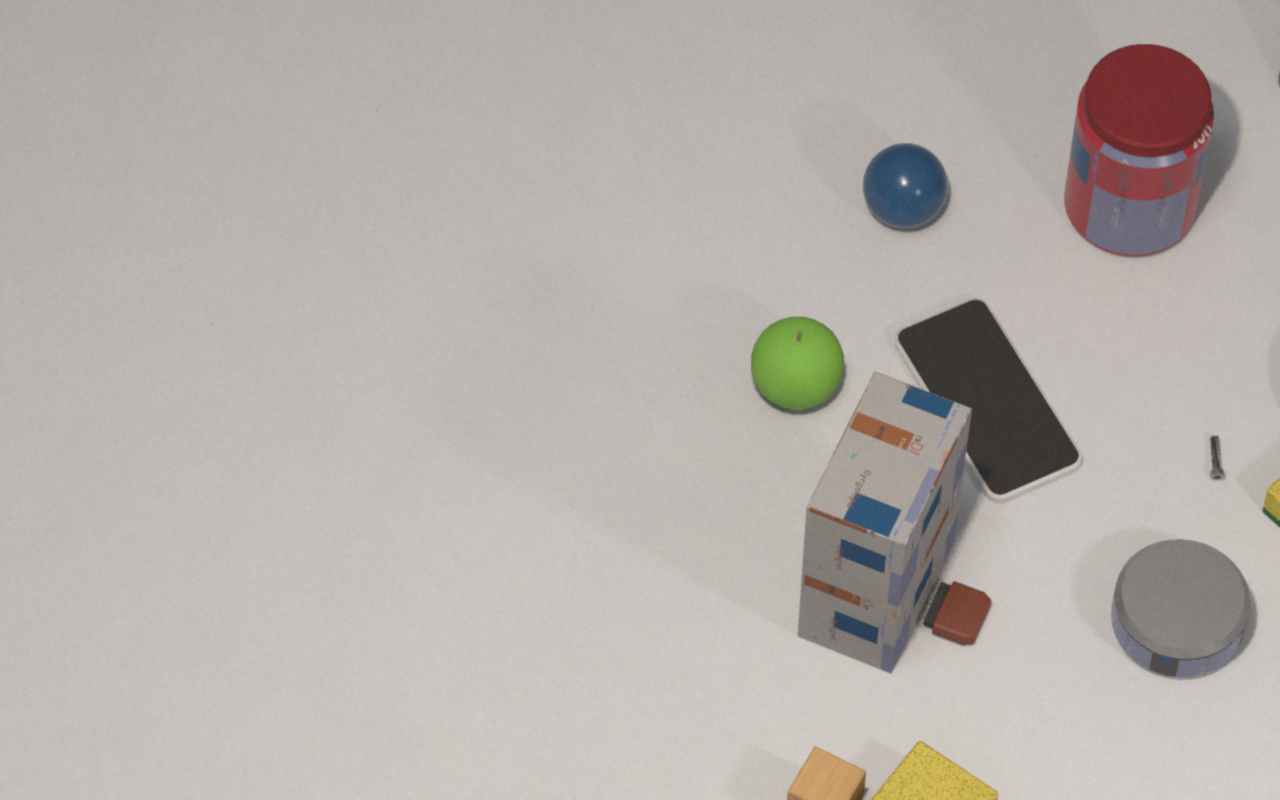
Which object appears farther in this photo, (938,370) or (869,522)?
(938,370)

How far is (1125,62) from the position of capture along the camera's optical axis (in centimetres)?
297.0

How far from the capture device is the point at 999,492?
2.946 m

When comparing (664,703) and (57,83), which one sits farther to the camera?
(57,83)

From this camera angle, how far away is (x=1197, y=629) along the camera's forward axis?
9.399 ft

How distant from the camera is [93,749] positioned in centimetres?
285.8

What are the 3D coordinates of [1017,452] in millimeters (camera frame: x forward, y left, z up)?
(2961, -244, -34)

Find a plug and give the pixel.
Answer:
[957, 612]

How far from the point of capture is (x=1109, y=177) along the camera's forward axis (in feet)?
9.755

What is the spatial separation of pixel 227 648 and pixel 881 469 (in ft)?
1.444

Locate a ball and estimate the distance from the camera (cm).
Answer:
(905, 185), 301.5 cm

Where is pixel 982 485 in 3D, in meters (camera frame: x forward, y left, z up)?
(2.950, -0.220, -0.055)

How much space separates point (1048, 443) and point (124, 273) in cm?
62.1

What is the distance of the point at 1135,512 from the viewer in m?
2.948

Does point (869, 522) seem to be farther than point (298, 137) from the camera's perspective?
No

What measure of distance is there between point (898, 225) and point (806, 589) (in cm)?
30.9

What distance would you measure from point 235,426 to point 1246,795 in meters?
0.692

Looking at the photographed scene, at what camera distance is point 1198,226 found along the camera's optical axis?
3.061 metres

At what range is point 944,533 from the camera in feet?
9.451
